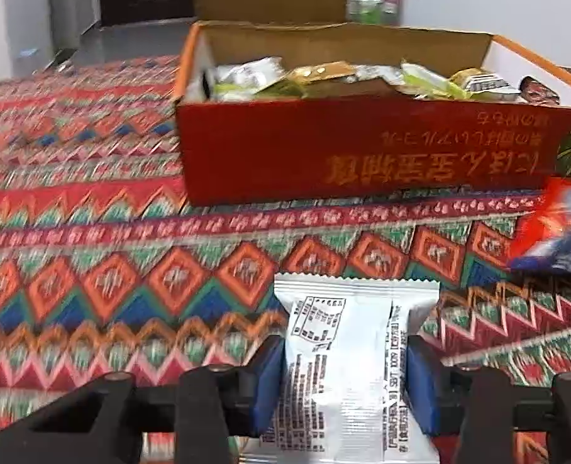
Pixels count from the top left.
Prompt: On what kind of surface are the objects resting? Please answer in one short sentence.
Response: The objects are resting on a multicoloured patterned cloth with zigzags and diamonds.

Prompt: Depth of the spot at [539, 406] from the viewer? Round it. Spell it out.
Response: Eight centimetres

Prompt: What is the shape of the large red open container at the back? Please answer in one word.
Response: Rectangular

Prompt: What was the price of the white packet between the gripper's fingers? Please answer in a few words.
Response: Cannot be determined from the photo.

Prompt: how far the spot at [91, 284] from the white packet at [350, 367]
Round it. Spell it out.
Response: Sixteen centimetres

